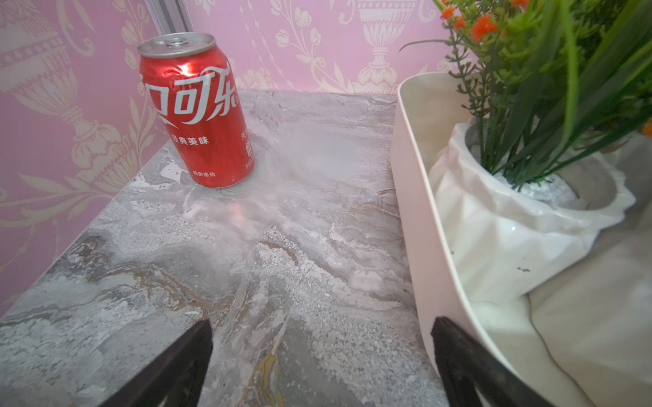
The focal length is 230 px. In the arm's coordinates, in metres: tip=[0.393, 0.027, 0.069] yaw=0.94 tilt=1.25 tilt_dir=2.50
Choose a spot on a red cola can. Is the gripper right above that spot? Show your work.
Red cola can: pixel (188, 82)
Spot straight below the gripper: (323, 363)
Error right in the image ≈ -0.093 m
Error up in the image ≈ 0.135 m
Image right, in the arm's axes = (cos(yaw), sin(yaw)) = (cos(0.94), sin(0.94)) = (0.590, 0.808)
Image up, in the arm's axes = (-sin(yaw), cos(yaw)) = (-0.808, 0.590)
Move = error right · image right + error up · image up = -0.093 · (0.590, 0.808) + 0.135 · (-0.808, 0.590) = (-0.164, 0.005) m
New position = tip + move = (0.393, 0.027) + (-0.164, 0.005) = (0.229, 0.032) m
Distance to move = √((-0.164)² + 0.005²) = 0.164 m
Lined up (within 0.02 m)? 0.164 ≥ 0.02, so no
